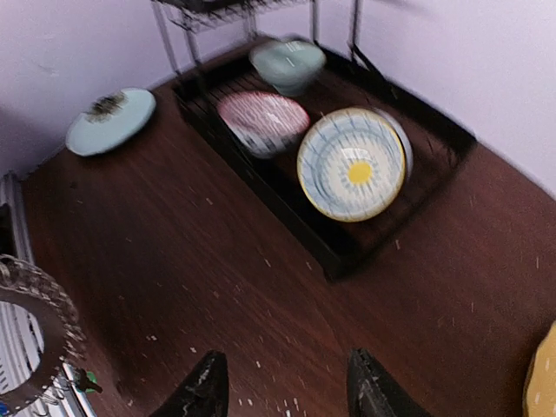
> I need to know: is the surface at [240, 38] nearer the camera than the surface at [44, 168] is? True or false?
false
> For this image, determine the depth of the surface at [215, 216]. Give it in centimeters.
37.7
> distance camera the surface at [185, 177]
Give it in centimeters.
41.8
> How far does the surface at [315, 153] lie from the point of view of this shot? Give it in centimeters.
35.3
